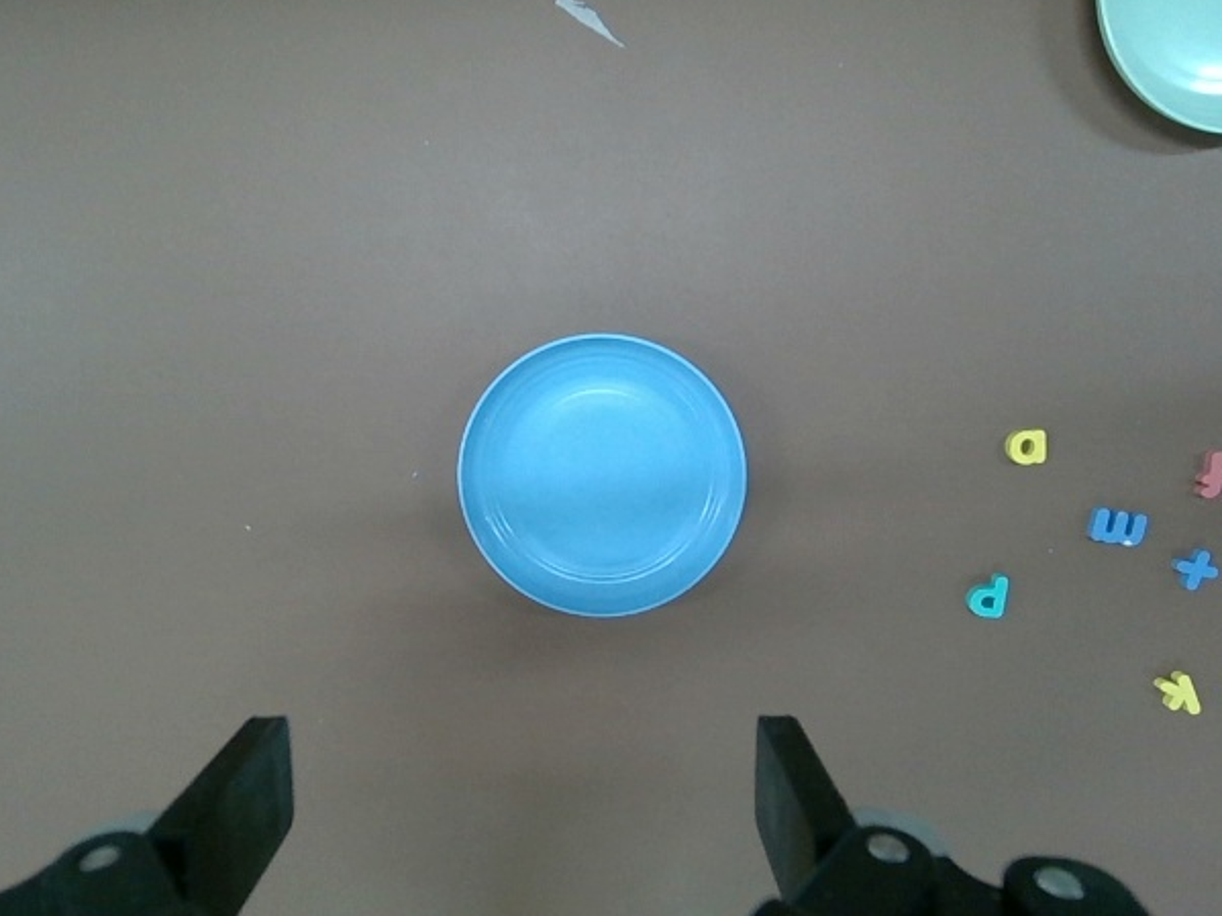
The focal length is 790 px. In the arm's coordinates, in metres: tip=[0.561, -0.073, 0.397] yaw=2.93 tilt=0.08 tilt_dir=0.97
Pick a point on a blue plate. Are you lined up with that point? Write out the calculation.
Blue plate: pixel (602, 455)
Going straight down, the gripper lands at: (578, 434)
Gap right in the picture ≈ 0.017 m
Gap up in the picture ≈ -0.016 m
Picture right, in the arm's axes = (cos(yaw), sin(yaw)) = (cos(2.93), sin(2.93)) = (-0.978, 0.210)
Picture up, in the arm's axes = (-sin(yaw), cos(yaw)) = (-0.210, -0.978)
Move = gap right × picture right + gap up × picture up = 0.017 × (-0.978, 0.210) + (-0.016) × (-0.210, -0.978) = (-0.013, 0.019) m
Target = tip + move = (0.561, -0.073) + (-0.013, 0.019) = (0.548, -0.054) m
Distance to move = √((-0.013)² + 0.019²) = 0.023 m
Lined up (within 0.02 m)? 0.023 ≥ 0.02, so no
